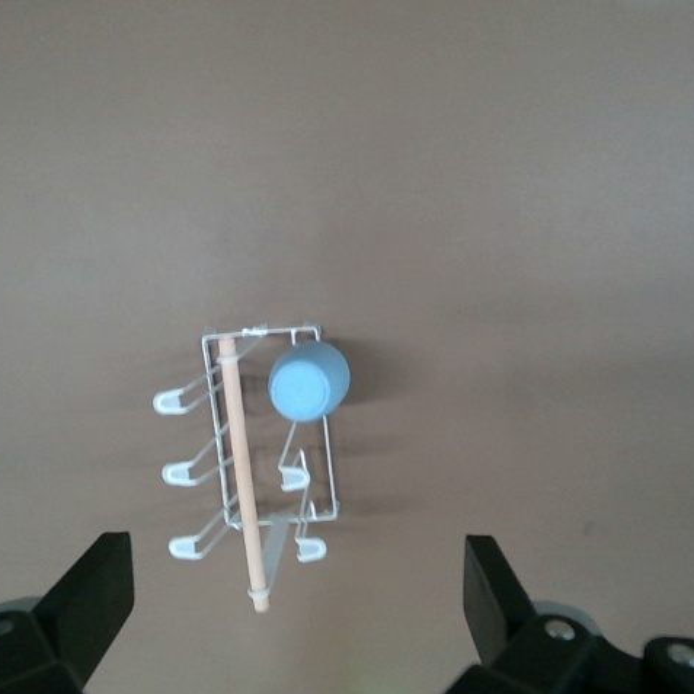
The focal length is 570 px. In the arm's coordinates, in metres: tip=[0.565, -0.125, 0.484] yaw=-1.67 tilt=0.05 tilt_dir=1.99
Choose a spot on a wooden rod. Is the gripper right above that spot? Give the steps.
Wooden rod: pixel (227, 345)
Where the gripper would land: (339, 376)
Error right in the picture ≈ -0.090 m
Error up in the picture ≈ 0.038 m
Picture right, in the arm's axes = (cos(yaw), sin(yaw)) = (cos(-1.67), sin(-1.67)) = (-0.099, -0.995)
Picture up, in the arm's axes = (-sin(yaw), cos(yaw)) = (0.995, -0.099)
Move = error right × picture right + error up × picture up = -0.090 × (-0.099, -0.995) + 0.038 × (0.995, -0.099) = (0.047, 0.086) m
Goal = tip + move = (0.565, -0.125) + (0.047, 0.086) = (0.612, -0.039) m
Length of the move = √(0.047² + 0.086²) = 0.098 m
Lined up (within 0.02 m)? 0.098 ≥ 0.02, so no
